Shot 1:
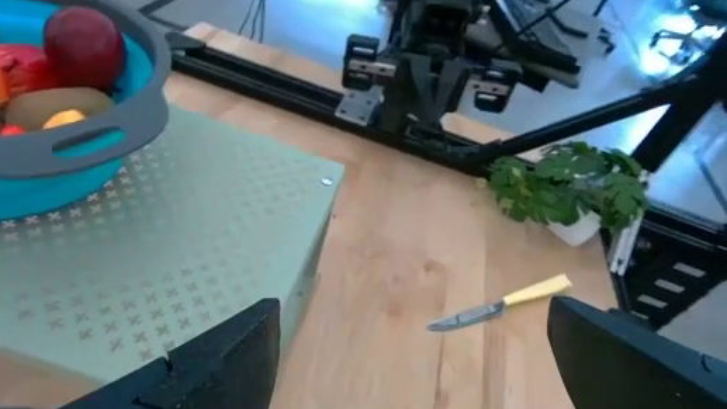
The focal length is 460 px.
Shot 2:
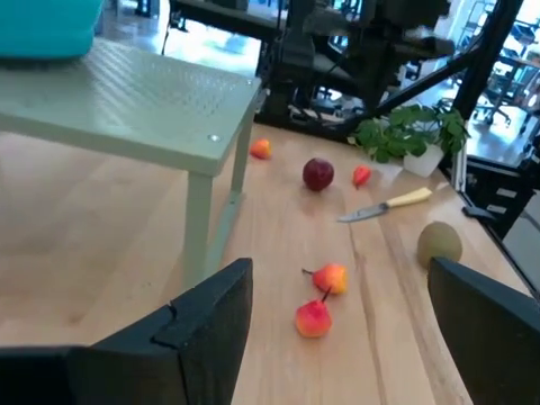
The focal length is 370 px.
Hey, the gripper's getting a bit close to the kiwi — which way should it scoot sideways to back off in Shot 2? left
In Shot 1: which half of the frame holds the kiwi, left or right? left
